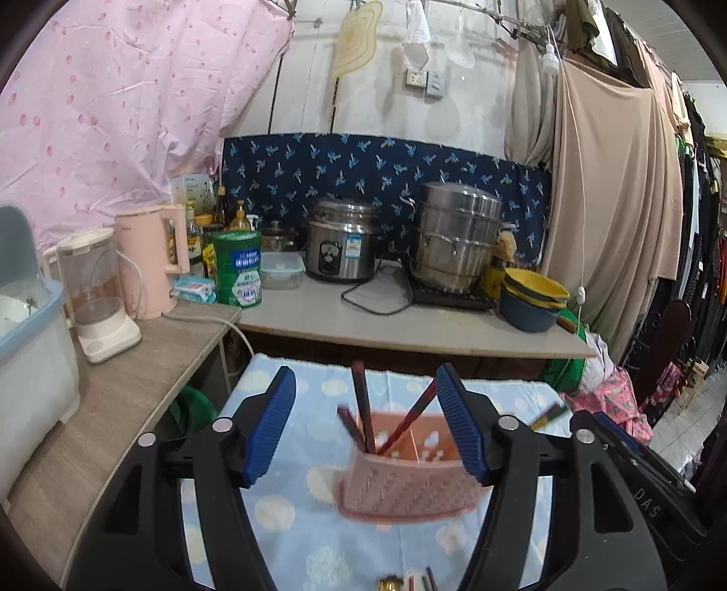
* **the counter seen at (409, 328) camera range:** 695 millimetres.
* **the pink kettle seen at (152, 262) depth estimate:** 470 millimetres.
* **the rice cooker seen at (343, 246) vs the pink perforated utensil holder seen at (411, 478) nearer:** The pink perforated utensil holder.
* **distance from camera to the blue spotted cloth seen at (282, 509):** 250 millimetres.
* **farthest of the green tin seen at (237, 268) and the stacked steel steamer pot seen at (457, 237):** The stacked steel steamer pot.
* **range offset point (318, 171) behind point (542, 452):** 971 millimetres.
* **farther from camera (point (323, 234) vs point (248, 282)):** Point (323, 234).
